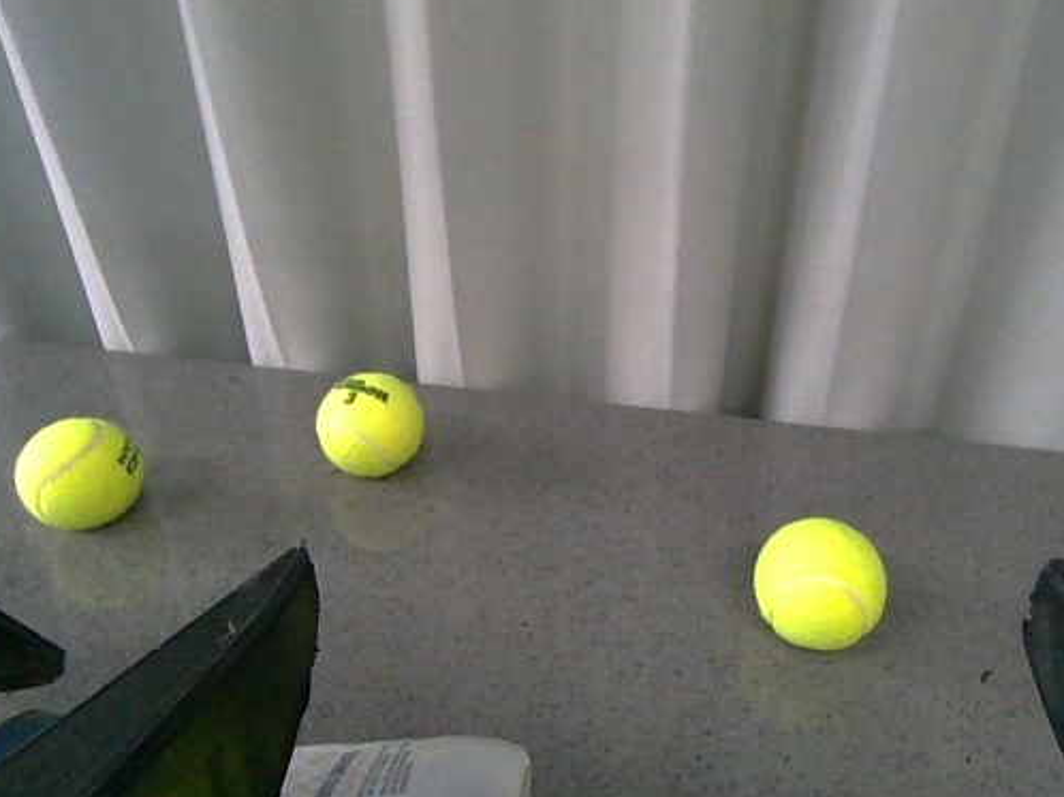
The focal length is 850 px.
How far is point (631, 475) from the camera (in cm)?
58.9
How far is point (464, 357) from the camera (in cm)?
66.0
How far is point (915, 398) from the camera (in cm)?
65.5
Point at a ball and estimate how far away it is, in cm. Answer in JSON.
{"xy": [82, 471], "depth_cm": 50.0}
